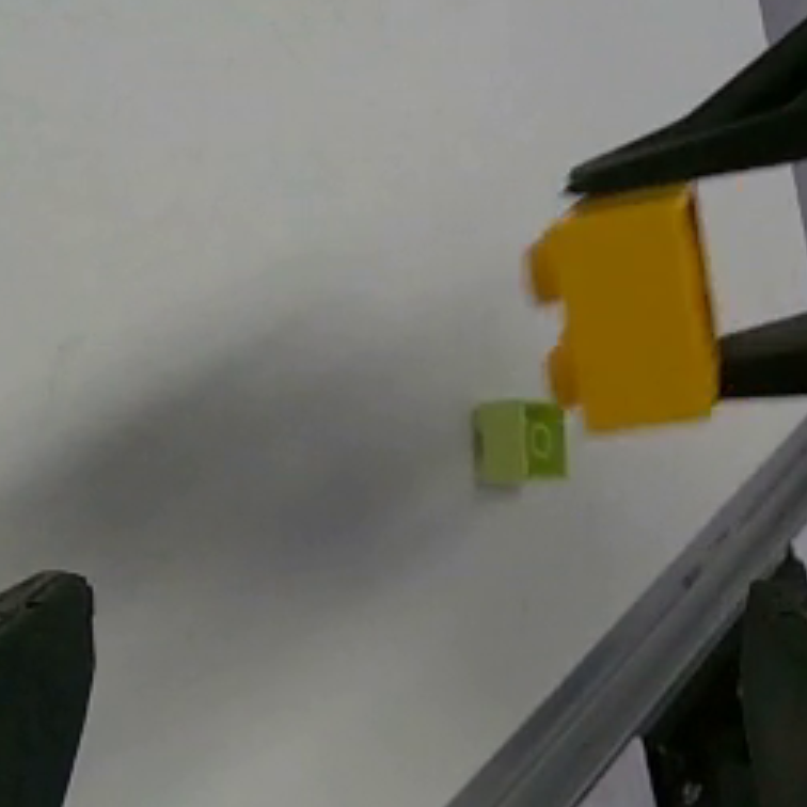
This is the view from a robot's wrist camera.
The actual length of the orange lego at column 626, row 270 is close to 0.033 meters.
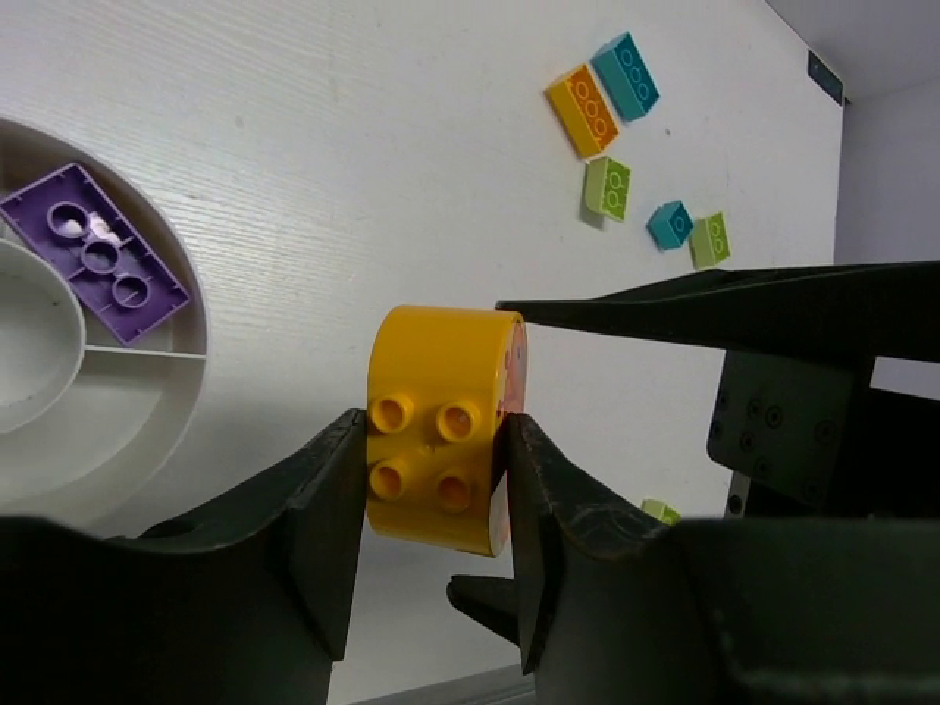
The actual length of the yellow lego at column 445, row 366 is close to 0.058 meters.
